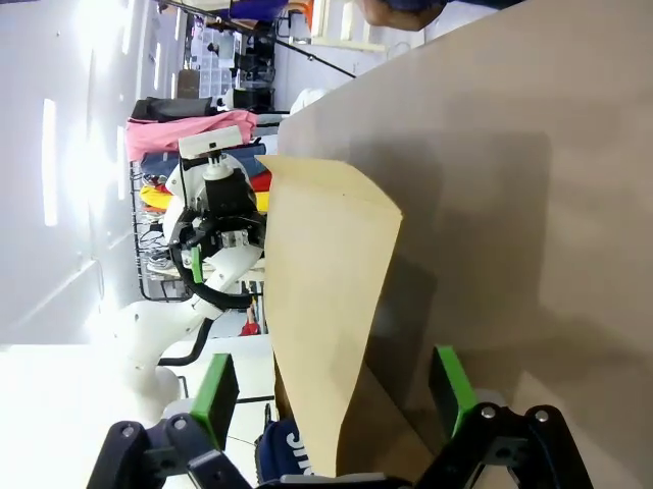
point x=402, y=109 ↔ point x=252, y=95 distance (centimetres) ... 652
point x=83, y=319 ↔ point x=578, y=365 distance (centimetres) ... 402
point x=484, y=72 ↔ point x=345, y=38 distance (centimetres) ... 235
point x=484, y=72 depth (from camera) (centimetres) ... 16
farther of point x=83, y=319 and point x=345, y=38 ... point x=83, y=319
